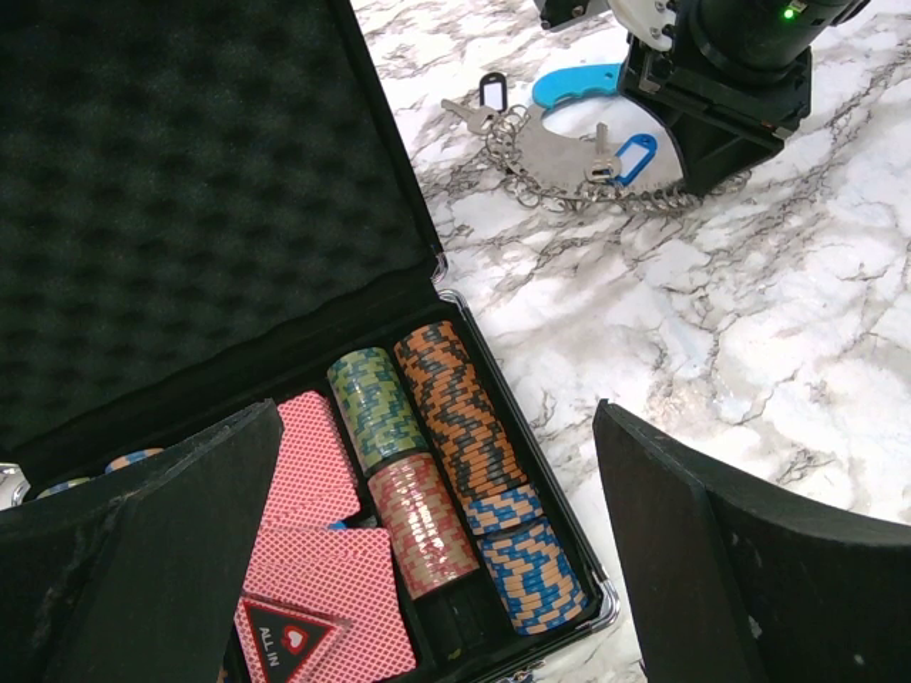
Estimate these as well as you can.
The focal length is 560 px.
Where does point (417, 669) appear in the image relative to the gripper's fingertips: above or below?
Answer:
below
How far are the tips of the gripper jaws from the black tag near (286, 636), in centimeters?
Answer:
22
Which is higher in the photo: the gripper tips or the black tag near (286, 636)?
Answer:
the gripper tips
